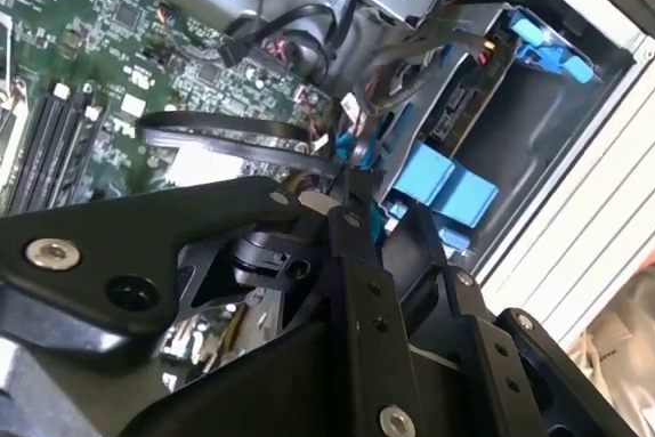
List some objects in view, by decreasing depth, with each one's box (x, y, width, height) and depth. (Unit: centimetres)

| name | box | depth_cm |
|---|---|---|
| black memory slot | [50, 116, 54, 92] | 31.8 |
| black memory slot | [26, 92, 61, 119] | 31.3 |
| black memory slot | [8, 84, 58, 131] | 29.9 |
| black cable | [218, 5, 119, 62] | 28.9 |
| blue plastic latch | [438, 225, 32, 26] | 24.2 |
| blue plastic latch | [431, 163, 68, 65] | 23.8 |
| blue plastic latch | [394, 141, 61, 64] | 22.8 |
| blue plastic latch | [564, 56, 31, 28] | 21.4 |
| blue plastic latch | [509, 10, 35, 37] | 20.1 |
| black cable | [136, 112, 204, 66] | 17.7 |

